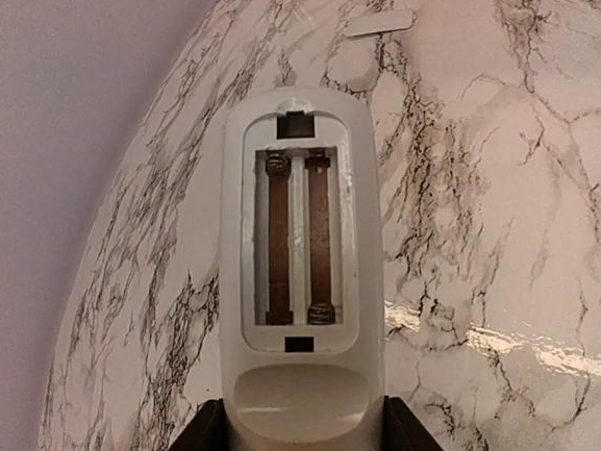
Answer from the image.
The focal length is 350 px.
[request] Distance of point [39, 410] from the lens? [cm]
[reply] About 39.8 centimetres.
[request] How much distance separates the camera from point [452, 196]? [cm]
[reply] Roughly 17.3 centimetres.
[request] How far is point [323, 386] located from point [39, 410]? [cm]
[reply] Looks like 58.8 centimetres.
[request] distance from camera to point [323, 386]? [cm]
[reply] Maybe 7.8 centimetres.
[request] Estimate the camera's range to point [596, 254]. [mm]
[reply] That's 119 millimetres.
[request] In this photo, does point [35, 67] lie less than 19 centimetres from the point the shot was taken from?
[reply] No.
